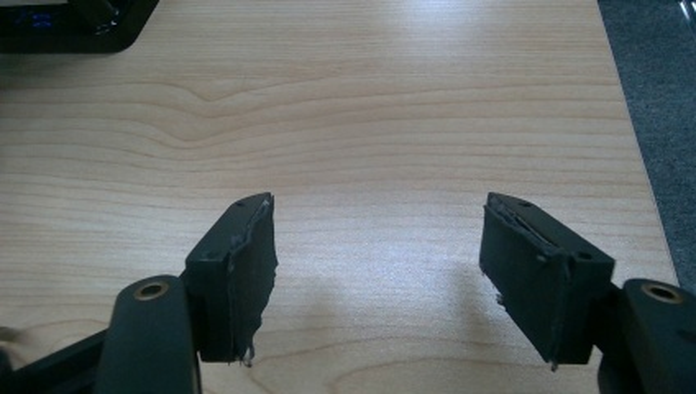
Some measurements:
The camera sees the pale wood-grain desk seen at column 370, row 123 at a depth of 6.5 inches.
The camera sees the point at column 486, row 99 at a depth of 6.4 inches.
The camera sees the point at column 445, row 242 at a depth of 5.3 inches.
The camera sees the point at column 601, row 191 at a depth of 5.4 inches.
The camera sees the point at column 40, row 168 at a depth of 7.0 inches.
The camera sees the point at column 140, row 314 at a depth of 2.4 inches.
